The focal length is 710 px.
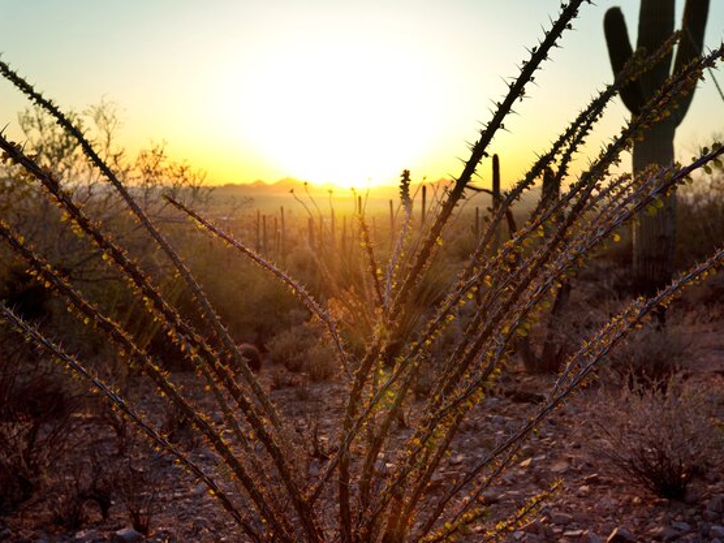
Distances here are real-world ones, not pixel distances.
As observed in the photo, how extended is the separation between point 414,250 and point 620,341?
0.72m

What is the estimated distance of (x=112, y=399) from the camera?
187 centimetres

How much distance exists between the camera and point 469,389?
1.86m

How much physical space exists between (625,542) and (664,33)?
9.86 m

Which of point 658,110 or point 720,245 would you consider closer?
point 658,110

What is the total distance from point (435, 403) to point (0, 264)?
5799mm

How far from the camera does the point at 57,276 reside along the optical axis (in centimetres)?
193

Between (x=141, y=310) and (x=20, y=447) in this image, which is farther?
(x=141, y=310)

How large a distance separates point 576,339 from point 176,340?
5972 mm

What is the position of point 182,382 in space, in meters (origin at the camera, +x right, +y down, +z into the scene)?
(-2.02, 1.25, 8.02)

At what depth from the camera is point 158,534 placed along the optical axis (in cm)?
406

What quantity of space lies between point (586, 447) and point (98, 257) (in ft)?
18.9

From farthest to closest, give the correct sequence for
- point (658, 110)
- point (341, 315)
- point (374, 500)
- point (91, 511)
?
point (341, 315), point (91, 511), point (374, 500), point (658, 110)

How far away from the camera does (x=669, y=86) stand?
5.88 feet

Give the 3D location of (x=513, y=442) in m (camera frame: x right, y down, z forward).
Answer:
(0.44, 0.49, 2.04)

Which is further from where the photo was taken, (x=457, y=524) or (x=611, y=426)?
(x=611, y=426)

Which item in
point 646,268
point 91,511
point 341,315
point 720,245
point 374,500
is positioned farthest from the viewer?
point 720,245

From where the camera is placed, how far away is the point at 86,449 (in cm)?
547

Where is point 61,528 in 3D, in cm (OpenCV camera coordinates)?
(-173, 148, 410)

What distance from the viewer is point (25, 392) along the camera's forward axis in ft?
19.0

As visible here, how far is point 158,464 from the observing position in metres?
5.29

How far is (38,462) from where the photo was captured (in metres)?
4.65

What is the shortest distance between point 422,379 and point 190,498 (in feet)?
9.84
